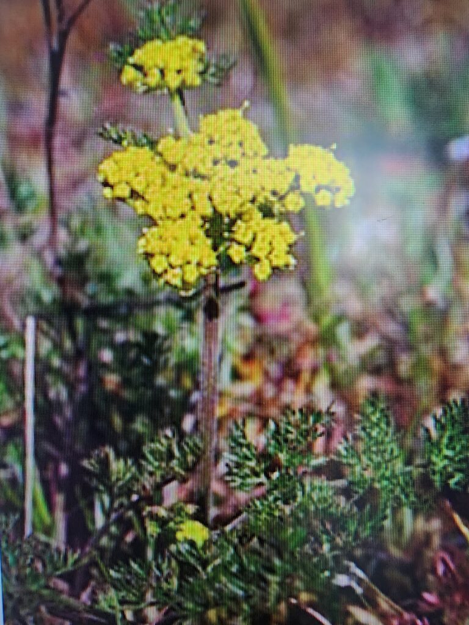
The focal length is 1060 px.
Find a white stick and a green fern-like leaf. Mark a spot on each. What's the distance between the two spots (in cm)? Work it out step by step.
White stick: pixel (28, 425), depth ≈ 37.7 cm
Green fern-like leaf: pixel (378, 459), depth ≈ 35.7 cm
Difference in the image plane ≈ 12.3 cm
Depth difference = 37.7 - 35.7 = 2.0 cm
Total distance = √(difference in the image plane² + depth difference²) = √(12.3² + 2.0²) = 12.5 cm
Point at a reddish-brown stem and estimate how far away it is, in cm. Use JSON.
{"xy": [208, 388], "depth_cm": 36.5}
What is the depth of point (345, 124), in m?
0.347
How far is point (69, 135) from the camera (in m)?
0.364
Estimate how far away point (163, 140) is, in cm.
35.8
